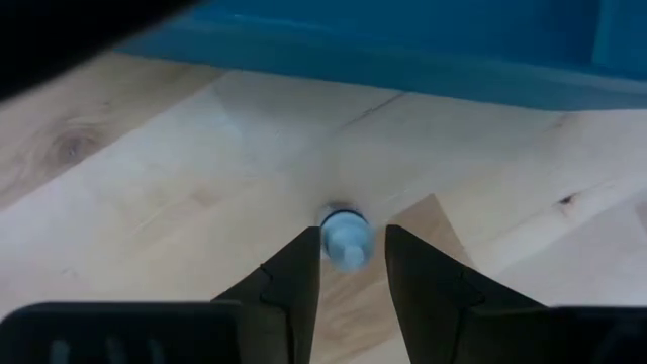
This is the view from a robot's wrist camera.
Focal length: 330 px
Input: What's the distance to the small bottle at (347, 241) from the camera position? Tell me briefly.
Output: The camera sees the small bottle at (347, 241) at a depth of 10.3 cm.
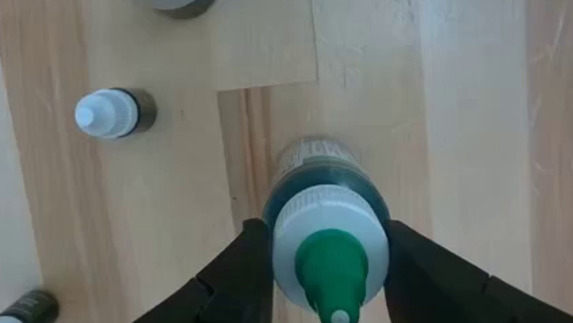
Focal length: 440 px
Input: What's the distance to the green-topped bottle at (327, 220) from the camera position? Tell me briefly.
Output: The camera sees the green-topped bottle at (327, 220) at a depth of 9.6 cm.
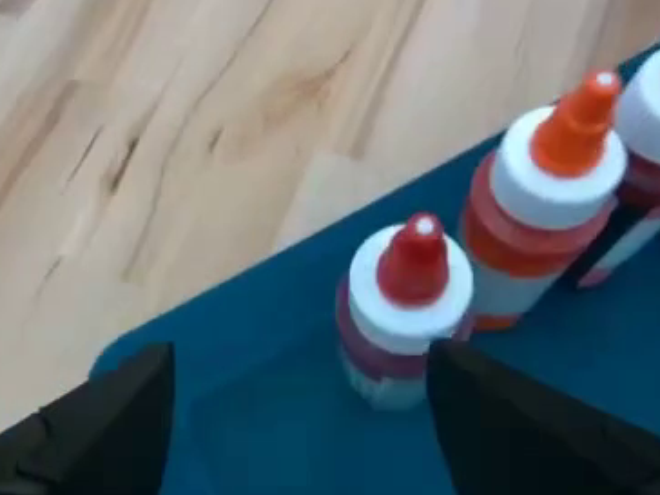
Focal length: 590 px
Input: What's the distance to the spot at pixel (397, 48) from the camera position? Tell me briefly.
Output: The camera sees the spot at pixel (397, 48) at a depth of 28.1 cm.
